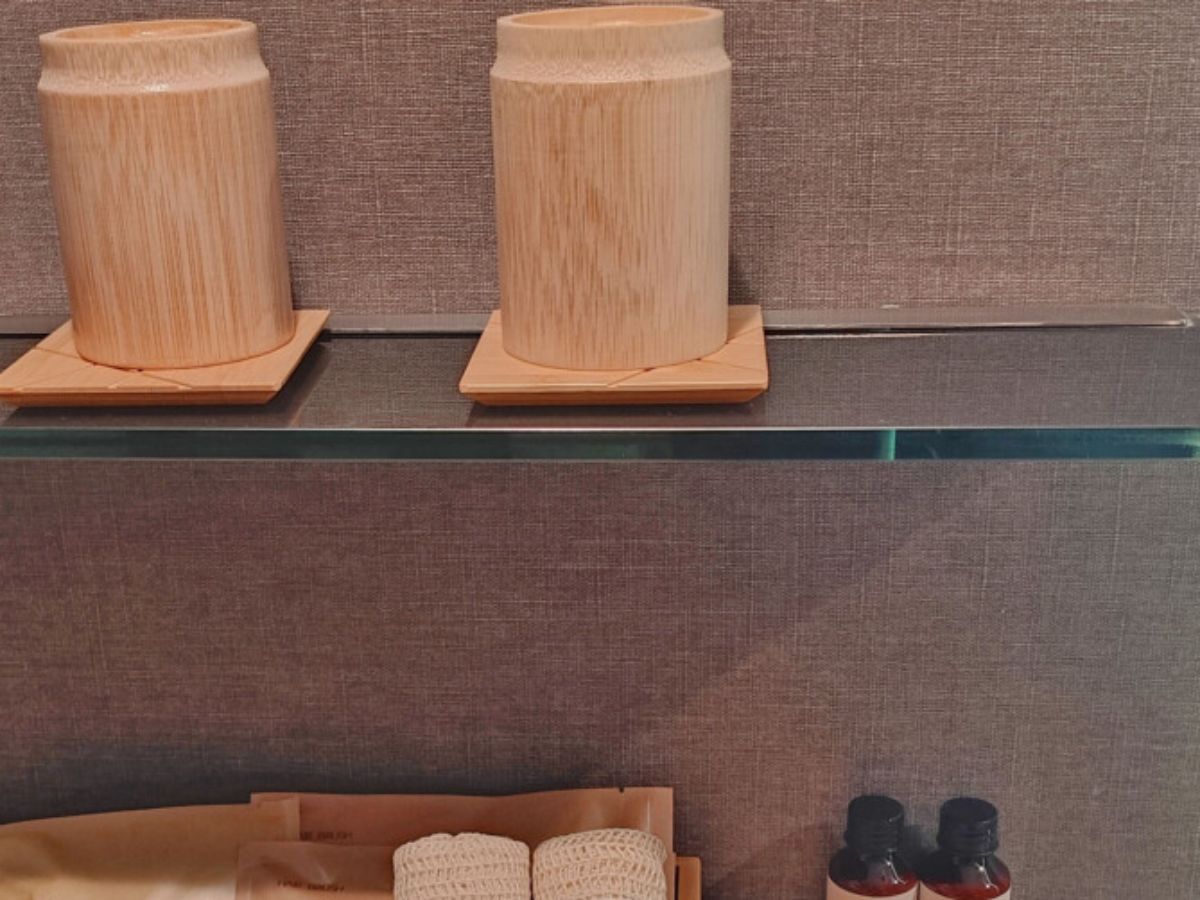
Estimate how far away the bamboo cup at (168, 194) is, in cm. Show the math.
Edges: (146, 21), (186, 367)
Actual size ≈ 14.2 cm
Size in the image = √((186 − 146)² + (367 − 21)²) = 348 px
Focal length ≈ 1630 px
Distance from the camera = focal length × actual size / size in the image = 1630 × 14.2 / 348 = 66.5 cm
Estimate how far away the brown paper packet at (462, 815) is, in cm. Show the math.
Edges: (253, 801), (674, 801)
Actual size ≈ 22.9 cm
Size in the image = 674 − 253 = 421 px
Distance from the camera = focal length × actual size / size in the image = 1630 × 22.9 / 421 = 88.7 cm
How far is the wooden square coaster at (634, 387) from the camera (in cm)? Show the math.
Edges: (468, 362), (767, 355)
Actual size ≈ 11.9 cm
Size in the image = √((767 − 468)² + (362 − 355)²) = 299 px
Distance from the camera = focal length × actual size / size in the image = 1630 × 11.9 / 299 = 64.9 cm
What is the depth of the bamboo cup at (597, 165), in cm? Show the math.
Edges: (611, 6), (611, 370)
Actual size ≈ 14.0 cm
Size in the image = 370 − 6 = 364 px
Distance from the camera = focal length × actual size / size in the image = 1630 × 14.0 / 364 = 62.7 cm
